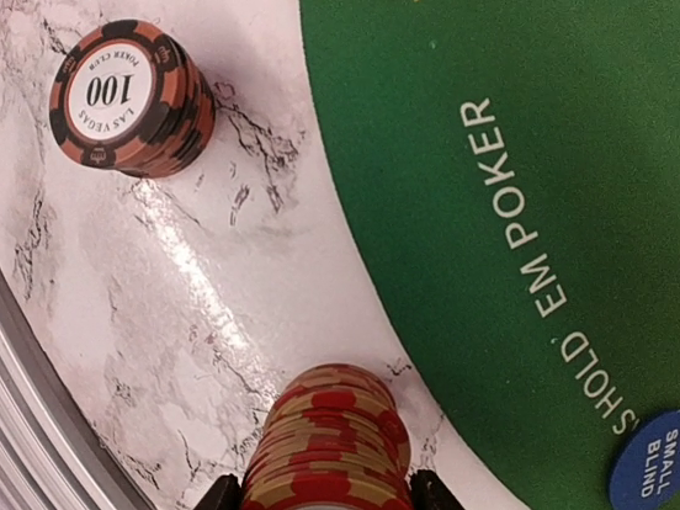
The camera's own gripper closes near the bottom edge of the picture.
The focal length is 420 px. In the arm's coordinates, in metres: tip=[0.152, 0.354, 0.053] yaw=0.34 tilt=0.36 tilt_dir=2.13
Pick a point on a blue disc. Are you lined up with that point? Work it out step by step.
Blue disc: at (654, 465)
Where the gripper would land: (327, 495)
Offset right in the picture ≈ 0.129 m
Offset up in the picture ≈ -0.025 m (measured parallel to the ground, though from here the point appears above the landing spot)
Picture right, in the arm's axes = (cos(yaw), sin(yaw)) = (cos(0.34), sin(0.34)) = (0.943, 0.333)
Picture up, in the arm's axes = (-sin(yaw), cos(yaw)) = (-0.333, 0.943)
Move = offset right × picture right + offset up × picture up = 0.129 × (0.943, 0.333) + (-0.025) × (-0.333, 0.943) = (0.130, 0.019) m
Goal = tip + move = (0.152, 0.354) + (0.130, 0.019) = (0.282, 0.373) m
Distance to move = √(0.130² + 0.019²) = 0.131 m
Lined up (within 0.02 m)? 0.131 ≥ 0.02, so no
